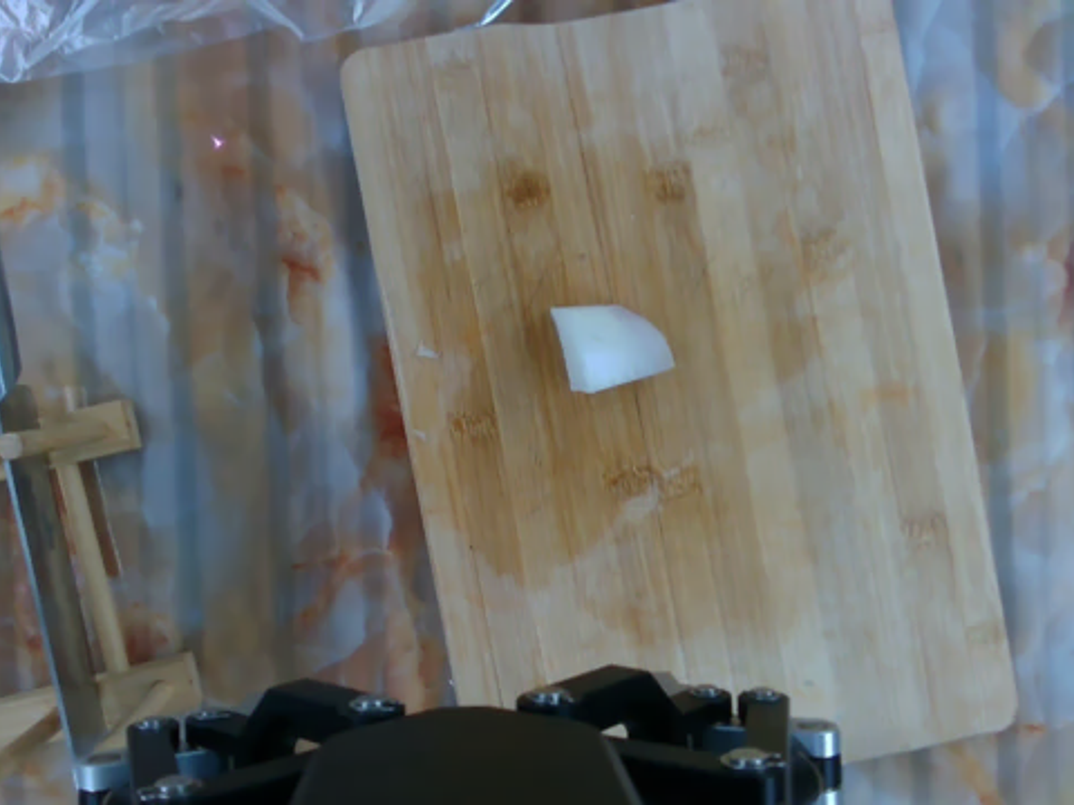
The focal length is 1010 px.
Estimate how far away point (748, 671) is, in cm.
42.3
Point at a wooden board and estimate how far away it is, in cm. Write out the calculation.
Location: (708, 524)
Opposite edges: (411, 442), (952, 342)
Size in pixels = sqrt((952 - 411)^2 + (442 - 342)^2) = 550 px
Actual size ≈ 23.1 cm
Depth = focal length * actual size / size in pixels = 1010 * 23.1 / 550 = 42.4 cm
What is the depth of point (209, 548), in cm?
43.4
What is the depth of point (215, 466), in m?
0.434
